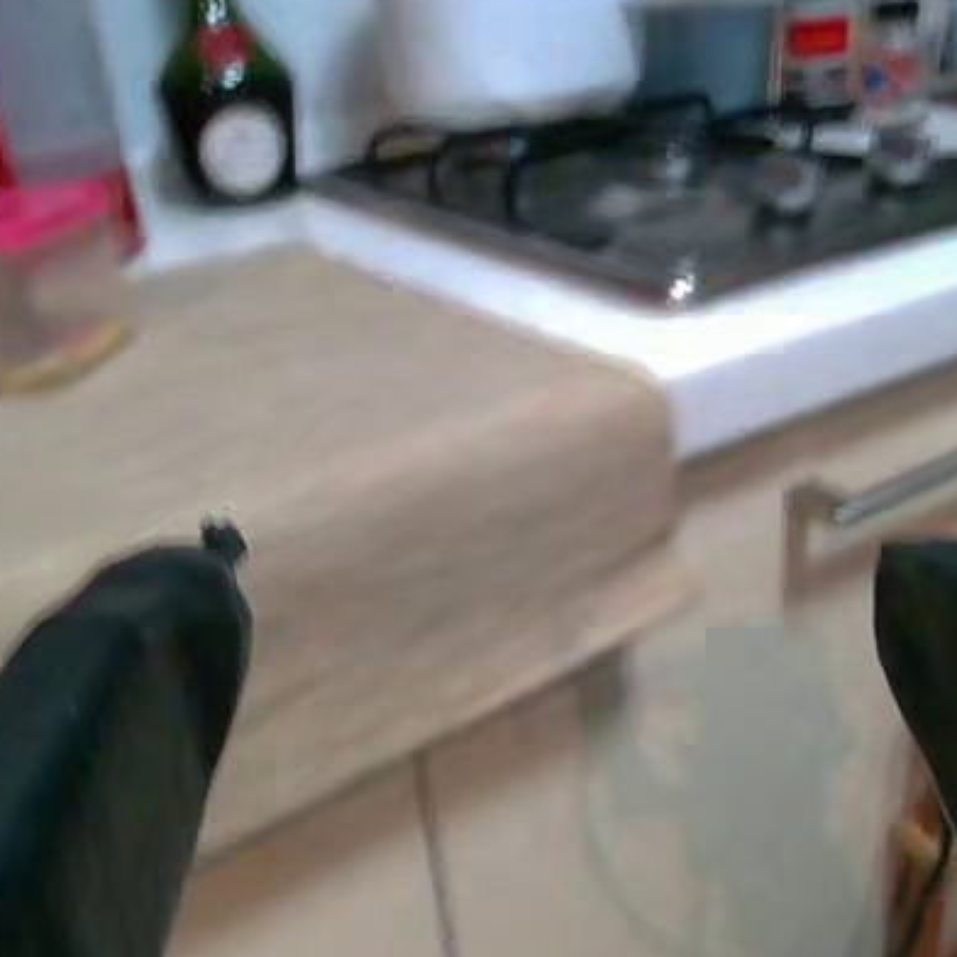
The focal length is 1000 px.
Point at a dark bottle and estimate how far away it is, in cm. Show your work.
Position in the image: (223, 86)
Edges: (159, 94), (276, 60)
Span in the image = √((276 − 159)² + (94 − 60)²) = 122 px
Real span ≈ 8.5 cm
Depth = focal length × real span / span in the image = 1000 × 8.5 / 122 = 69.7 cm
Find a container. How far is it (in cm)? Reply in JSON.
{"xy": [13, 269], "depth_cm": 37.7}
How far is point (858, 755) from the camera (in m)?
0.548
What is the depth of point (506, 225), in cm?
53.6
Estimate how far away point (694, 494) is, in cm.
40.4
